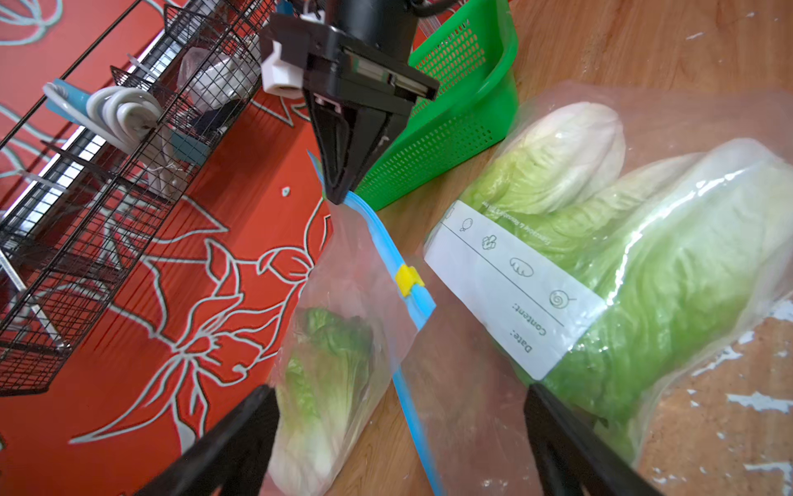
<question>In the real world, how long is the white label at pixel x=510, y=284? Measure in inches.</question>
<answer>4.7 in.</answer>
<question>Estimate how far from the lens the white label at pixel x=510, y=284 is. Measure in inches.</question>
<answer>That's 6.5 in.</answer>
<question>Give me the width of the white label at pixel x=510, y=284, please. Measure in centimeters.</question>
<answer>Approximately 5.1 cm.</answer>
